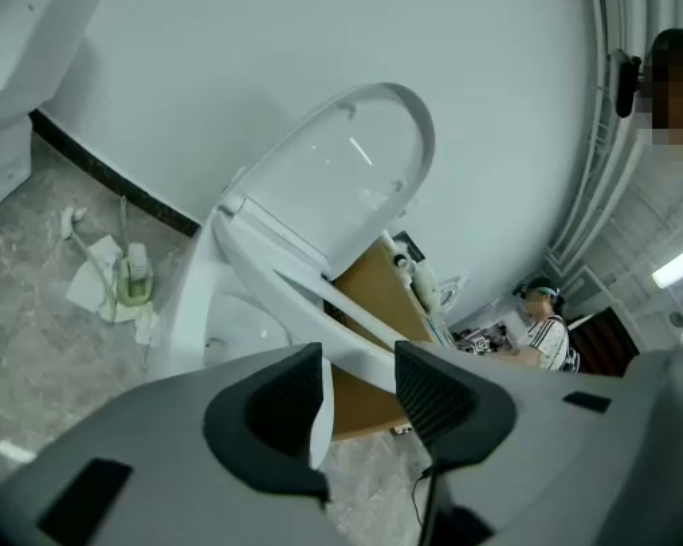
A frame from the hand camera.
### Estimate the distance between the camera and the surface at x=313, y=73.
(1) 44.2 centimeters (2) 92.7 centimeters (3) 21.0 centimeters
(1) 44.2 centimeters

### What's the z-distance of the seat at x=291, y=273 from the camera?
(1) 28.4 centimeters (2) 93.5 centimeters (3) 169.6 centimeters (4) 51.5 centimeters
(4) 51.5 centimeters

### Roughly how far is the surface at x=313, y=73 from the seat at x=291, y=273 in the actual scene?
(1) 60.6 centimeters (2) 33.1 centimeters
(1) 60.6 centimeters

### Guess how far the surface at x=291, y=169 is from the lens.
(1) 43.8 centimeters (2) 22.4 centimeters
(1) 43.8 centimeters

### The surface at x=356, y=275 is how far from the camera?
(1) 35.8 centimeters (2) 64.3 centimeters
(2) 64.3 centimeters

### Next, the distance between the surface at x=303, y=199 and the surface at x=291, y=169.
(1) 8.4 centimeters (2) 4.9 centimeters (3) 14.4 centimeters (4) 2.9 centimeters
(1) 8.4 centimeters

### What is the depth value of the surface at x=422, y=334?
(1) 46.7 centimeters (2) 69.2 centimeters (3) 102.7 centimeters
(1) 46.7 centimeters

### Guess how far the surface at x=303, y=199 is from the lens.
(1) 26.5 centimeters (2) 94.2 centimeters (3) 177.7 centimeters (4) 49.9 centimeters
(4) 49.9 centimeters

